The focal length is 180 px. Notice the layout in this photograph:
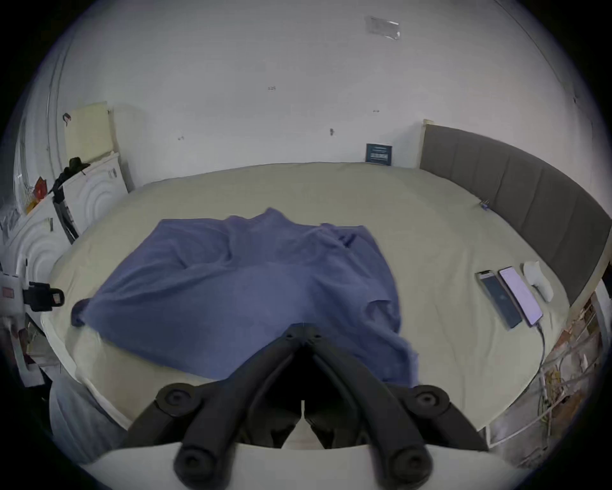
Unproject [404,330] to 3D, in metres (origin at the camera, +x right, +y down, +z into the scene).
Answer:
(0.134, 0.115, 0.205)

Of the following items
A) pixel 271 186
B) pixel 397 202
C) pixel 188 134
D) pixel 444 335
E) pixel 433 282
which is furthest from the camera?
pixel 188 134

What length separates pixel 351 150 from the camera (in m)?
0.989

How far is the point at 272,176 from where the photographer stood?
72.9cm

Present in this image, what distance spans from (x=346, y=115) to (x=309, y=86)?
276 millimetres

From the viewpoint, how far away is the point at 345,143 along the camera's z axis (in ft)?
3.151

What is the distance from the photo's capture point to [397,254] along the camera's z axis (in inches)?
12.58

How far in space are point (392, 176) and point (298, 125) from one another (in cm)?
60.2

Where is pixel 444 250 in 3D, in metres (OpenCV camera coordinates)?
(0.298, 0.012, 0.318)

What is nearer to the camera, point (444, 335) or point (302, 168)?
point (444, 335)

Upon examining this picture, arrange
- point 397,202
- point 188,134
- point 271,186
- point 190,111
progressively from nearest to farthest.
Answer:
1. point 397,202
2. point 271,186
3. point 190,111
4. point 188,134

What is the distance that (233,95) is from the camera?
2.474 ft

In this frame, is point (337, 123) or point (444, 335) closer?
point (444, 335)

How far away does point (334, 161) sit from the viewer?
1.029m

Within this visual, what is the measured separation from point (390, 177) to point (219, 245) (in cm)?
71.8

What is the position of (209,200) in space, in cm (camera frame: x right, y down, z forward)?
(-32.7, -15.2, 54.3)

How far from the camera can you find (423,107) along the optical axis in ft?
2.530

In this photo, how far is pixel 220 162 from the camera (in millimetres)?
996

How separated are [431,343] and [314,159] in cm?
107.2

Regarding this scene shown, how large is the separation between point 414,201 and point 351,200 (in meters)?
0.212

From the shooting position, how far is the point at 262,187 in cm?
61.3

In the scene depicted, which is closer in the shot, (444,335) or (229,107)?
(444,335)

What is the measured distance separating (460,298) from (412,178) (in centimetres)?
65.6
